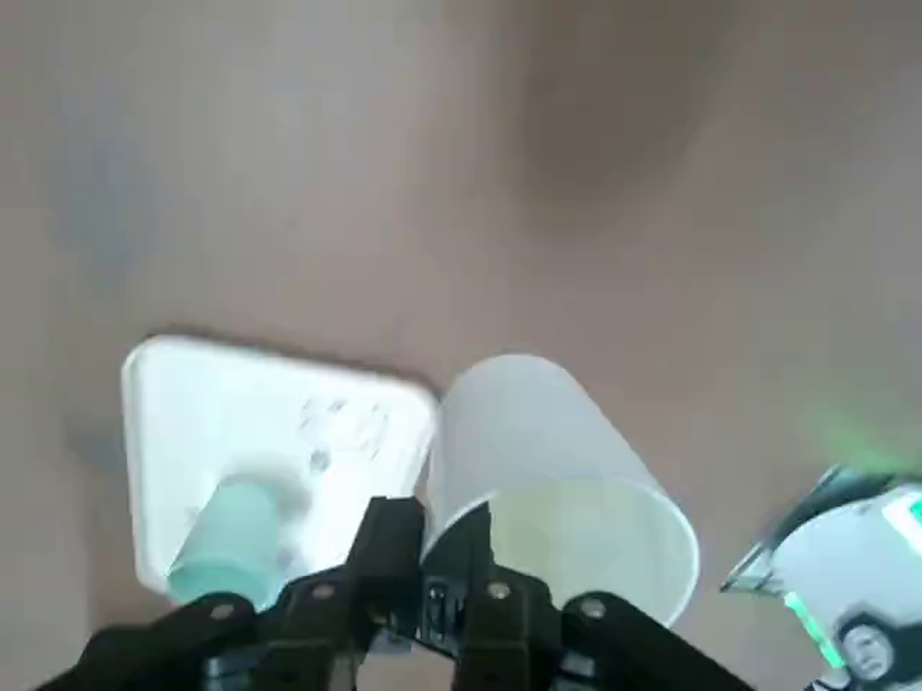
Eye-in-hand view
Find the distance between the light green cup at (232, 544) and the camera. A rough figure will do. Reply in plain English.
40 cm.
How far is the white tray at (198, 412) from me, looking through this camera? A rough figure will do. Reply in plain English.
Roughly 41 cm.
